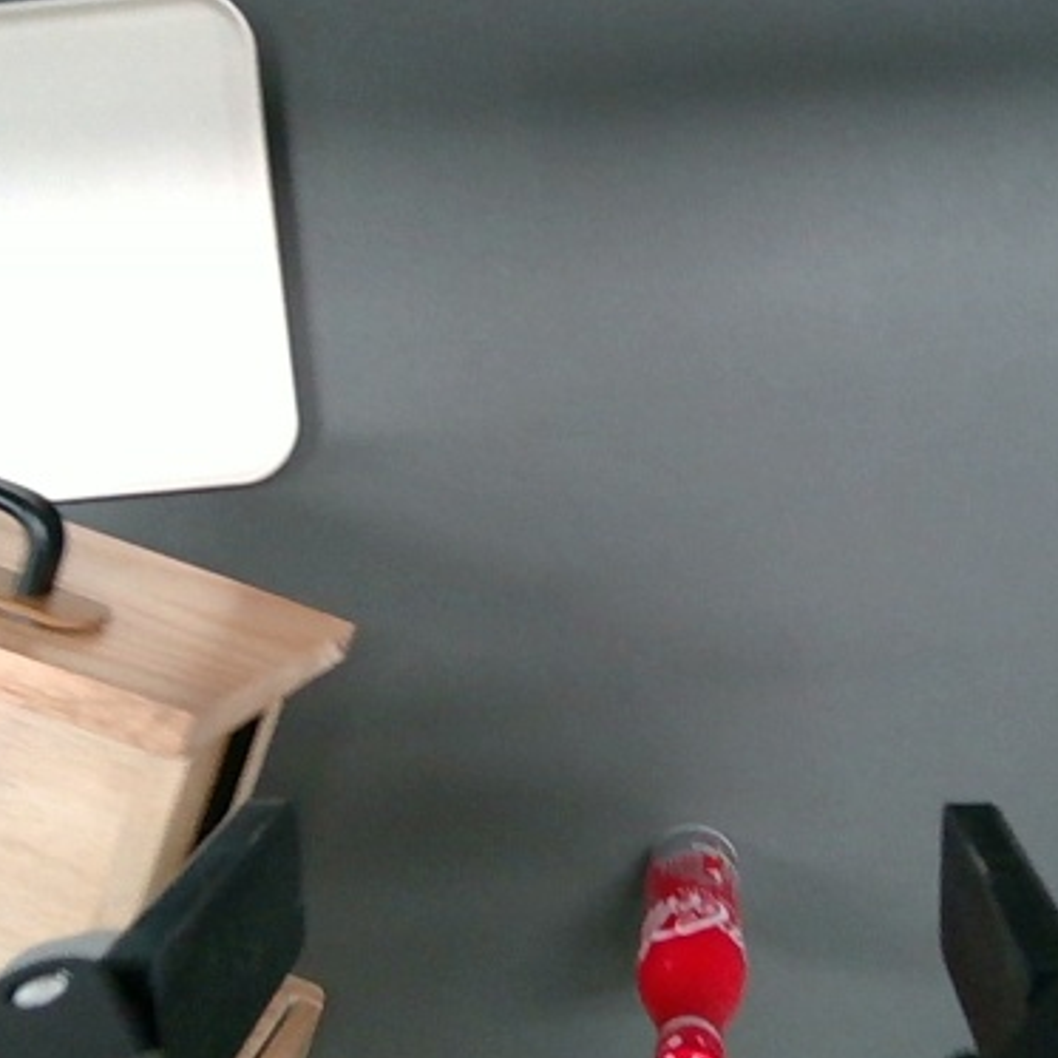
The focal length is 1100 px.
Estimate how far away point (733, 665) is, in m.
0.62
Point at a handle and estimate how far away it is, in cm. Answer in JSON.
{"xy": [35, 517], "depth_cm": 34.9}
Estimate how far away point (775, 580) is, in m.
0.61
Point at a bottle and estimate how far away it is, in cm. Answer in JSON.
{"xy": [693, 945], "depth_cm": 50.2}
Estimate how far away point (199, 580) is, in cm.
43.7
